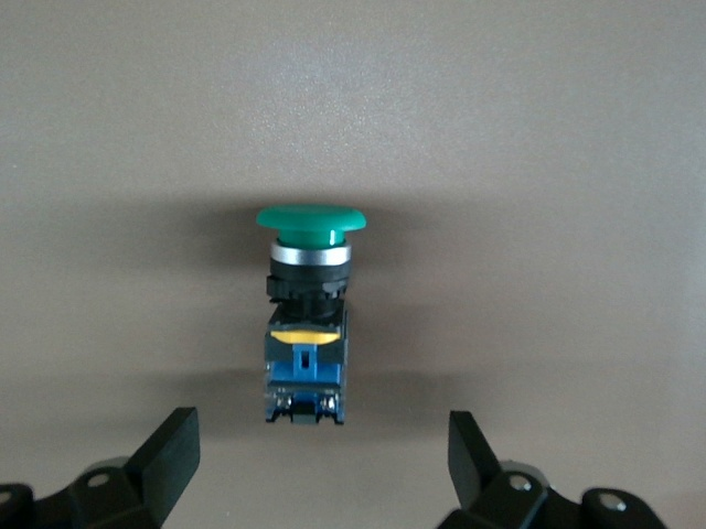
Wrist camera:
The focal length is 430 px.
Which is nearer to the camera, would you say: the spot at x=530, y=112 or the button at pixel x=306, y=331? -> The button at pixel x=306, y=331.
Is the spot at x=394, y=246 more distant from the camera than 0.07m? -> Yes.
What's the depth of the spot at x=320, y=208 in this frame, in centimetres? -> 16cm.
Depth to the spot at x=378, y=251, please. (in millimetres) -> 178mm.
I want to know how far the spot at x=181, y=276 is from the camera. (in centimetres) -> 18cm.
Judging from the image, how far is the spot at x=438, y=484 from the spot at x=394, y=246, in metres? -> 0.12m.
